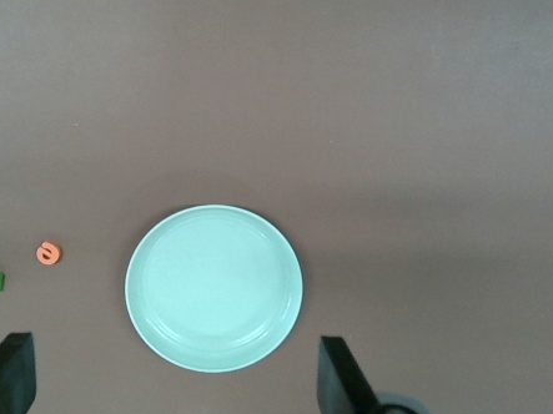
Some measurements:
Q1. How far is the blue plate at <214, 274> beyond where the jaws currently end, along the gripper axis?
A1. 0.385m more.

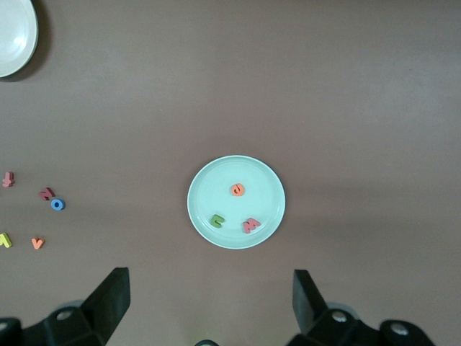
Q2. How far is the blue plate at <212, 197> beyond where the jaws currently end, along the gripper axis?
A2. 0.420m more.

